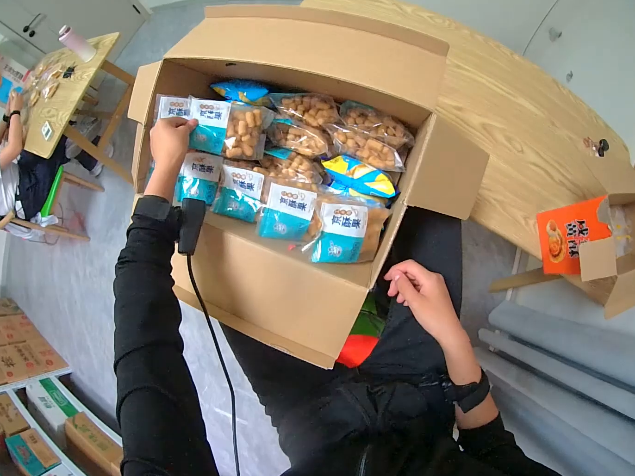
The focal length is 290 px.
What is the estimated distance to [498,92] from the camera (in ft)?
1.727

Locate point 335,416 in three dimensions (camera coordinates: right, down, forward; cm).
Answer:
(2.4, 23.9, 32.7)

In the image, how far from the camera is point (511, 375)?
0.653m

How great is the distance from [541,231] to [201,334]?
133.1cm

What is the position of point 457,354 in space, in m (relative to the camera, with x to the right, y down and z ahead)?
(0.169, 0.138, 0.291)

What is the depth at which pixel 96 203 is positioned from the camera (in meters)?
1.405

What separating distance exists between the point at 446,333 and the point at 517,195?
410 millimetres

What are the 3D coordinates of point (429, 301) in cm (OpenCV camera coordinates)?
(13.1, 7.2, 30.7)

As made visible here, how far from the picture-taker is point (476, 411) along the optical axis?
0.273 metres

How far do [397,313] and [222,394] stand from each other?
3.757ft

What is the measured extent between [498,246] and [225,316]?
121.4 cm

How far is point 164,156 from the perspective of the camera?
0.308 metres

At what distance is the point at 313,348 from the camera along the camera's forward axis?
370 mm

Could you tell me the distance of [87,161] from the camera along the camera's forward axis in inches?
54.08

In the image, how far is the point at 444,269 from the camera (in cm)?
41.4

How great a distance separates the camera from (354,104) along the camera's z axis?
1.450 feet
